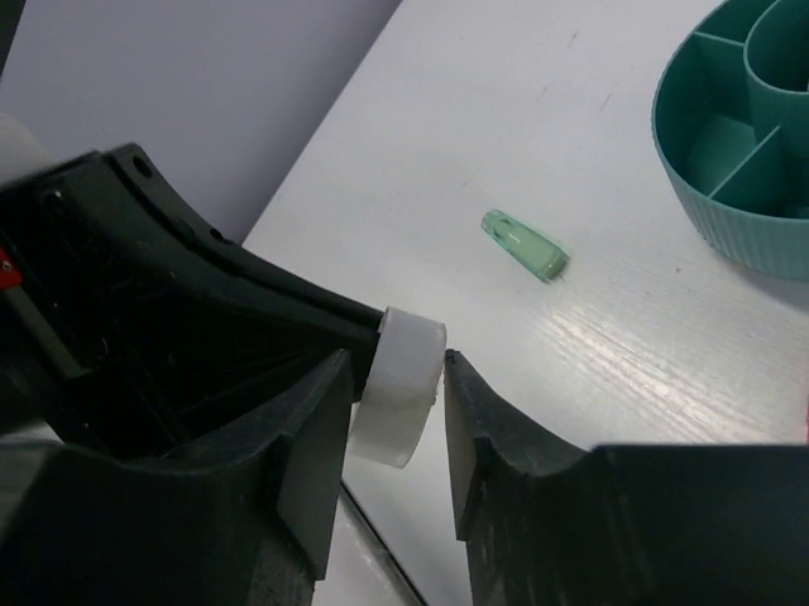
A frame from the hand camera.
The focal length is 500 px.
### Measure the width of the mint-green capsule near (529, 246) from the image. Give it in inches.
1

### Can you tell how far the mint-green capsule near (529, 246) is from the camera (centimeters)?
38

